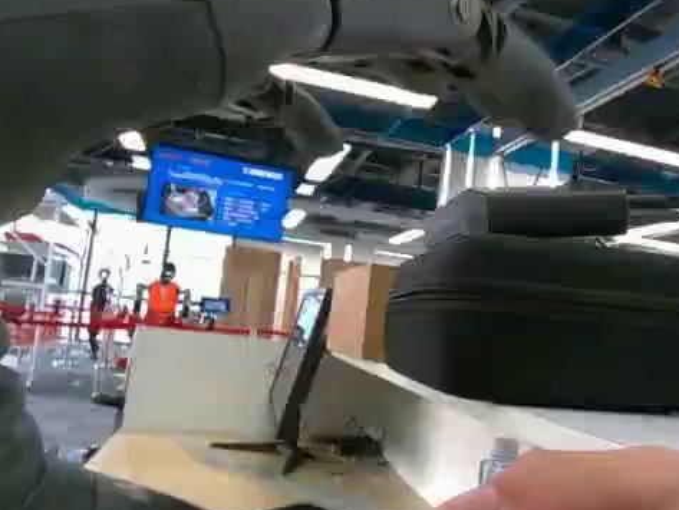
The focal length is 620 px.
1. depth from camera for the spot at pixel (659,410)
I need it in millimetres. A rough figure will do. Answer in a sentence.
I'd say 401 mm.
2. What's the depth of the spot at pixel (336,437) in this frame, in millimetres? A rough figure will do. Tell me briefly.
1279 mm, roughly.
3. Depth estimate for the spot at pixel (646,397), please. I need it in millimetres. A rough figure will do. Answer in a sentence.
It's roughly 391 mm from the lens.
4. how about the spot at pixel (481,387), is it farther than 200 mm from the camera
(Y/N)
Y
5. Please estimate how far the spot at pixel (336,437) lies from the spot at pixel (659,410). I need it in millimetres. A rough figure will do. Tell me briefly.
Approximately 946 mm.
